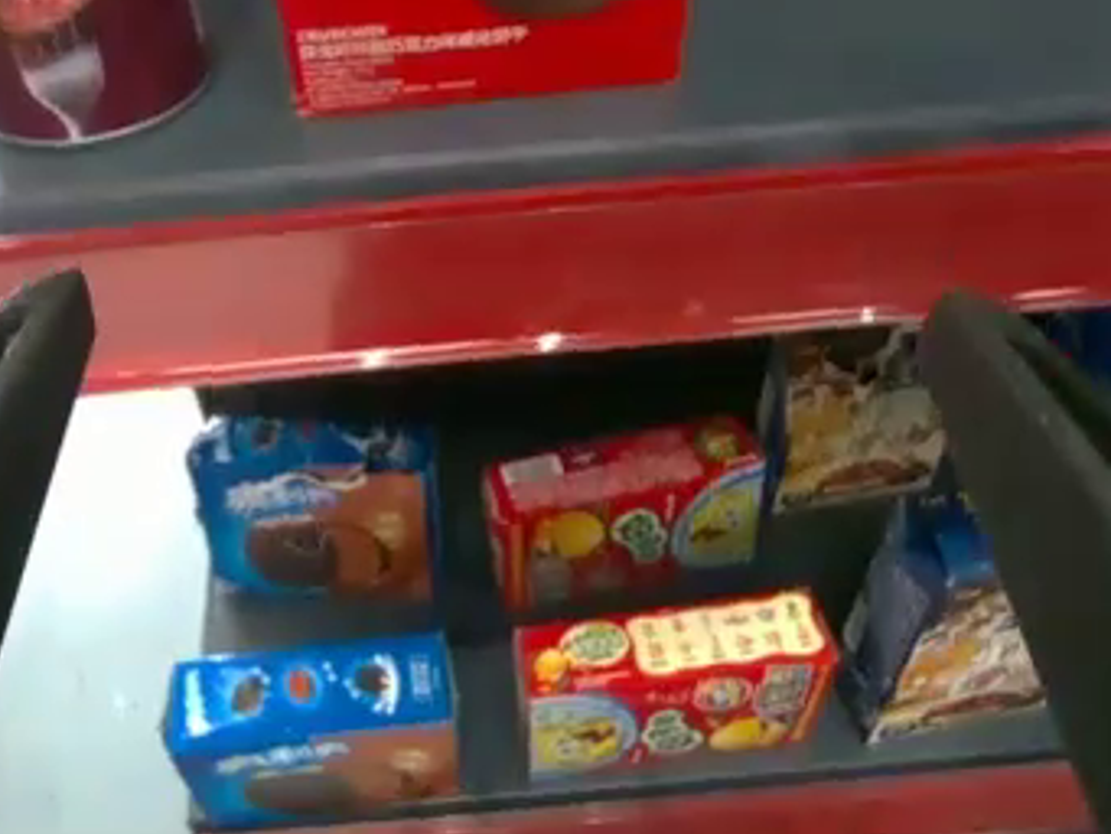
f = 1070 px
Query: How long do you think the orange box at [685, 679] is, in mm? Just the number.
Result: 148
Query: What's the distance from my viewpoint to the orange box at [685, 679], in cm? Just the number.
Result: 50.0
